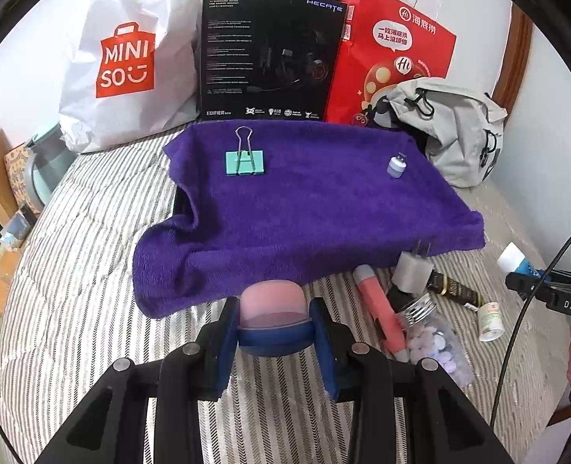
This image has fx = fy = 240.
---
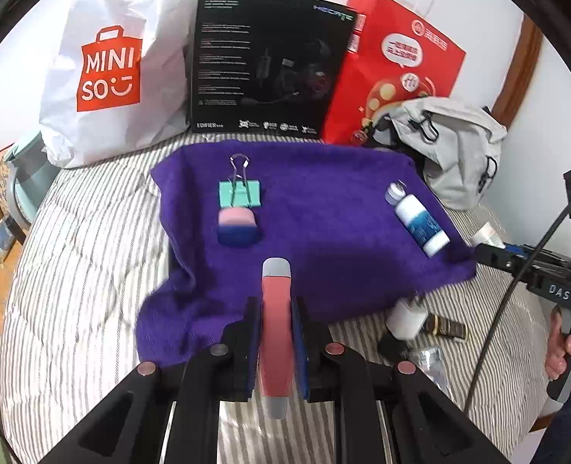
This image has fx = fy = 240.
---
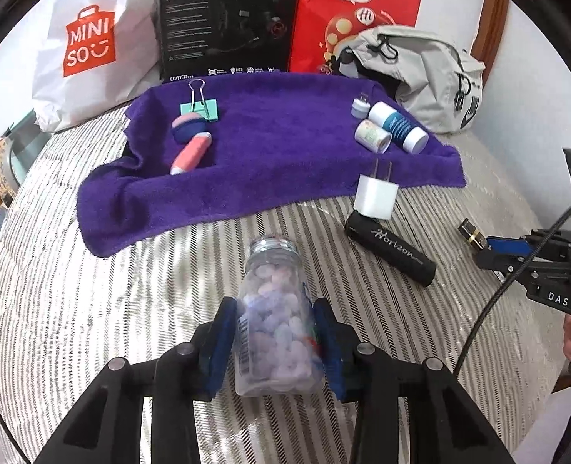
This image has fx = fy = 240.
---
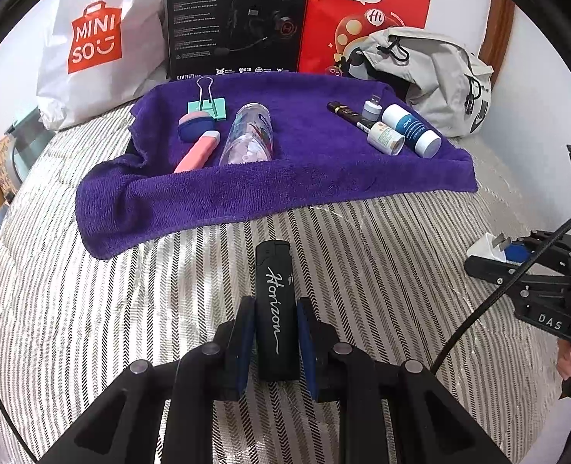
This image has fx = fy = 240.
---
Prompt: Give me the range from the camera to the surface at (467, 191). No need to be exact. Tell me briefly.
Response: Approximately 22 cm.

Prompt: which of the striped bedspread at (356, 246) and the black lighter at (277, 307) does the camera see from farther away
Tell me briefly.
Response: The striped bedspread sits farther back.

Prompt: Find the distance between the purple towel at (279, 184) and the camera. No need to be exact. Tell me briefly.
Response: Maybe 15 cm.

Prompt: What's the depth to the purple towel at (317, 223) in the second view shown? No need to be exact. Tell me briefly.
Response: About 25 cm from the camera.

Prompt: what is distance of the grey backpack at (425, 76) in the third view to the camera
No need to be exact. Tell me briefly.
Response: 26 cm, roughly.

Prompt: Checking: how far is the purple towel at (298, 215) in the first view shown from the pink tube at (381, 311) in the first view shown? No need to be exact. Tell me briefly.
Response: 12 cm or so.

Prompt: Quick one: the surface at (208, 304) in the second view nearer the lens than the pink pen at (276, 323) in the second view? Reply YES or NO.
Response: NO

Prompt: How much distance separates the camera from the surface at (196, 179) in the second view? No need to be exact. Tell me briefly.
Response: 24 cm, roughly.

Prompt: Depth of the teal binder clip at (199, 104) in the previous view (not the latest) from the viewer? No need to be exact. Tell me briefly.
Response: 22 cm.

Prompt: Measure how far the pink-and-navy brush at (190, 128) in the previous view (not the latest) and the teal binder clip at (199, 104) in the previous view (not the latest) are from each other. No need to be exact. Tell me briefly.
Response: It comes to 5 cm.

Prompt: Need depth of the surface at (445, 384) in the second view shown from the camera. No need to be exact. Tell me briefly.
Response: Approximately 16 cm.

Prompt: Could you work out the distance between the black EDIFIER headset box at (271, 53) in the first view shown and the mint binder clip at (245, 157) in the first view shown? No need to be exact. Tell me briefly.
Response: Roughly 19 cm.

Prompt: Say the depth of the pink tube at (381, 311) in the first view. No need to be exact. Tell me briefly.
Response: Estimated at 16 cm.

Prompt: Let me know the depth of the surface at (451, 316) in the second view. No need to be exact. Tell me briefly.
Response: Approximately 21 cm.

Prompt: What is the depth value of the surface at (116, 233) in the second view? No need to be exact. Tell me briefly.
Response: That's 20 cm.

